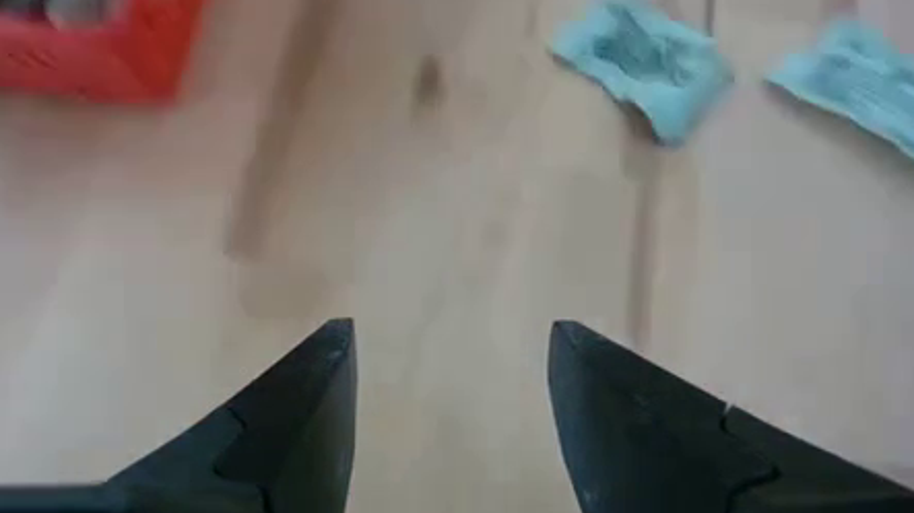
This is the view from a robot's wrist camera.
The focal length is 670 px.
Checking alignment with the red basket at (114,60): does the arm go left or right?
Left

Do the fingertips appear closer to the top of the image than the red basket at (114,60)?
No

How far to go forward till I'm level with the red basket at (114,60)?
7 cm

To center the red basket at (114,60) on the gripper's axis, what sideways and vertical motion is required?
Left 8 cm; up 4 cm

